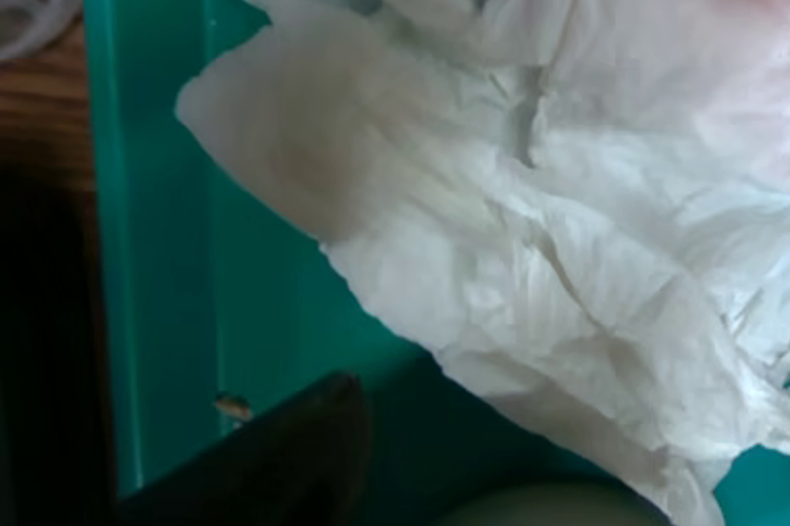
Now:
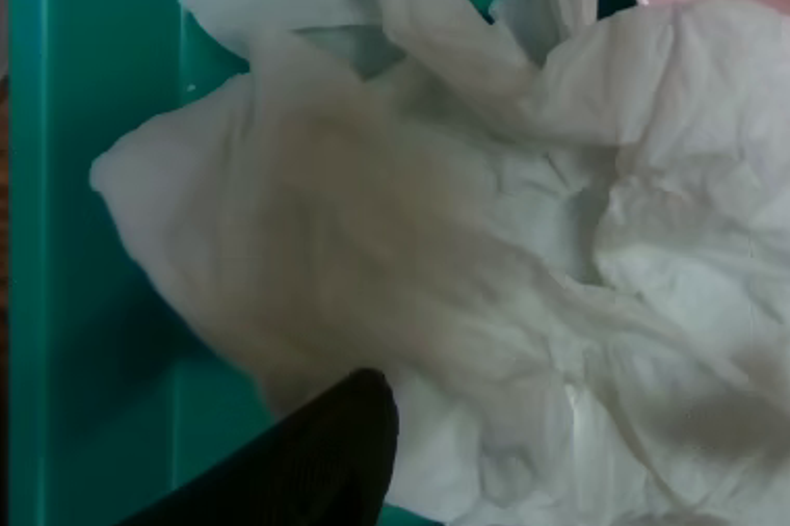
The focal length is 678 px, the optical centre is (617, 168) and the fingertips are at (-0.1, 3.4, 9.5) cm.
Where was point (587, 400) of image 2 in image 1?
[534, 254]
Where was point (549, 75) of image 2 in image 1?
[487, 17]
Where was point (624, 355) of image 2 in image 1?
[559, 222]
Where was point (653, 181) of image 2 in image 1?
[565, 93]
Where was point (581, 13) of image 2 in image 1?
out of view
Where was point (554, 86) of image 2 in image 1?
[490, 25]
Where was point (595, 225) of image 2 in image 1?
[529, 128]
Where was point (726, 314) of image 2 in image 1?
[629, 194]
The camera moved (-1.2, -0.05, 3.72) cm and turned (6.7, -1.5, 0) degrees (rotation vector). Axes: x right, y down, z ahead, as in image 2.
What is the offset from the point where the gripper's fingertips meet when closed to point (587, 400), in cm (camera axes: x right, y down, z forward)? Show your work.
Same point in image 1: (534, 254)
Lens distortion: small
Corrected for the turn = (534, 254) rotated by (-6.7, 1.5, 0) degrees = (550, 336)
Disparity in y = 336 − 400 = -64 px
Pixels from centre = 336 − 168 = 168 px
Depth = (focal length × move down − pixels from centre × move ahead) ÷ disparity = (678 × (-0.05) − 168 × 3.72) ÷ (-64) = (-33.9 − 624.96) ÷ (-64) = -658.86 ÷ (-64) = 10.3 cm
Right of the camera = (x − centre x) × depth ÷ focal length = (587 − 617) × 10.3 ÷ 678 = -0.5 cm
Down from the camera = (y − centre y) × depth ÷ focal length = (400 − 168) × 10.3 ÷ 678 = 3.5 cm
Offset = (right, down, depth) − fingertips = (-0.5, 3.5, 10.3) − (-0.1, 3.4, 9.5) = (-0.4, 0.1, 0.8) cm
Between the fingers? maybe
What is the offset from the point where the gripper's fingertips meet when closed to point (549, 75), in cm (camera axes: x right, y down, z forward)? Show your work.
Same point in image 1: (487, 17)
Lens distortion: small
Corrected for the turn = (487, 17) rotated by (-6.7, 1.5, 0) degrees = (508, 99)
Disparity in x = 508 − 549 = -41 px
Pixels from centre = 508 − 617 = -109 px
Depth = (focal length × move right − pixels from centre × move ahead) ÷ disparity = (678 × (-1.2) − (-109) × 3.72) ÷ (-41) = (-813.6 − (-405.48)) ÷ (-41) = -408.12 ÷ (-41) = 10.0 cm
Right of the camera = (x − centre x) × depth ÷ focal length = (549 − 617) × 10.0 ÷ 678 = -1.0 cm
Down from the camera = (y − centre y) × depth ÷ focal length = (75 − 168) × 10.0 ÷ 678 = -1.4 cm
Offset = (right, down, depth) − fingertips = (-1.0, -1.4, 10.0) − (-0.1, 3.4, 9.5) = (-0.9, -4.8, 0.5) cm
Between the fingers? no
